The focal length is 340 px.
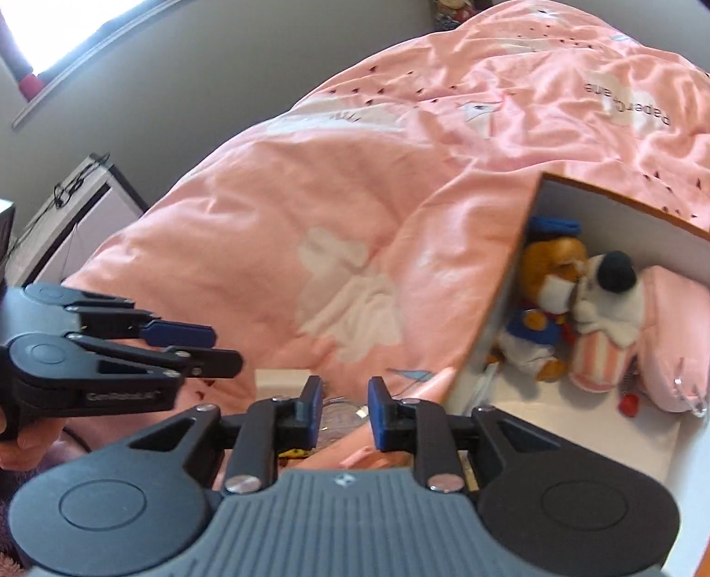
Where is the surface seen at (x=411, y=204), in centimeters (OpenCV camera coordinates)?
(6.5, -9.7, 38.6)

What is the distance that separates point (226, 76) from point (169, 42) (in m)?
0.307

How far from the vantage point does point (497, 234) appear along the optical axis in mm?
330

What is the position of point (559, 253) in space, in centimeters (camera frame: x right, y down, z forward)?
(14.7, -2.7, 21.7)

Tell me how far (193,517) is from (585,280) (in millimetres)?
283

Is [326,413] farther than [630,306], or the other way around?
[326,413]

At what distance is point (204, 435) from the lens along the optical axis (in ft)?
0.235

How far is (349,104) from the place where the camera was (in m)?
0.515

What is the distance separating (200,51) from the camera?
1028mm

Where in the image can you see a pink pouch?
[678,334]

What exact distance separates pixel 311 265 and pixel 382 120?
251mm

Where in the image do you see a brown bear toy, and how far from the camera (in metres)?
(547,288), 0.225 metres

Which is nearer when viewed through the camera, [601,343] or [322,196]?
[601,343]

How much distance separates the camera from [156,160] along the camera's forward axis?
1.178 meters

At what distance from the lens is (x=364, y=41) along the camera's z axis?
149.9 cm

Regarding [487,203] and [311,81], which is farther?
[311,81]

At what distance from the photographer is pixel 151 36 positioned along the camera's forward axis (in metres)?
0.859

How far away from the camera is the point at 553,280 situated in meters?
0.222

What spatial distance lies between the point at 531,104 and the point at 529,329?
1.347 feet
